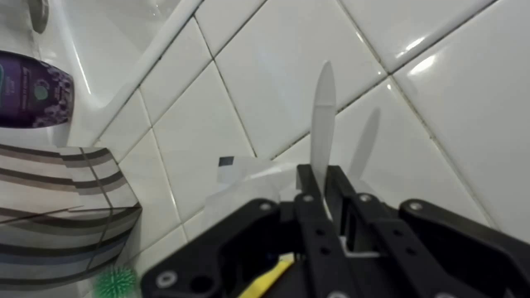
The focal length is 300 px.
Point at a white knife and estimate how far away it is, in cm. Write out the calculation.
Position in the image: (324, 111)
Edges: (311, 126), (333, 129)
Apparent span = sqrt((333 - 311)^2 + (129 - 126)^2) = 22 px
Real span ≈ 1.2 cm
Distance = focal length * real span / apparent span = 300 * 1.2 / 22 = 16.4 cm
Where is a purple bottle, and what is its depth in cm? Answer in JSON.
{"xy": [35, 91], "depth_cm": 42.6}
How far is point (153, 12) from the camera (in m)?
0.695
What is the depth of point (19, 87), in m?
0.412
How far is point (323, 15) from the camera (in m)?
0.211
